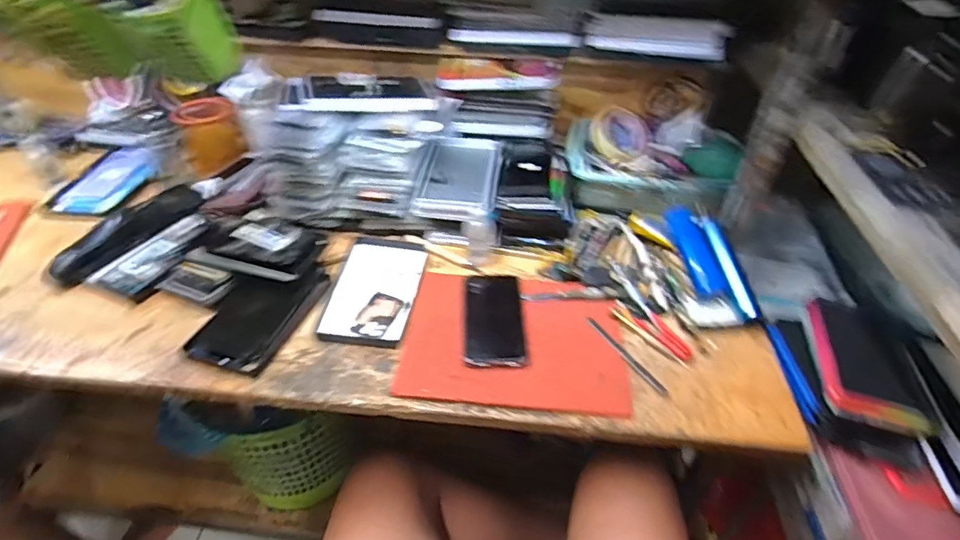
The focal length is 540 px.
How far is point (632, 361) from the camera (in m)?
0.614
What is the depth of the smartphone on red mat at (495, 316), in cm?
66.3
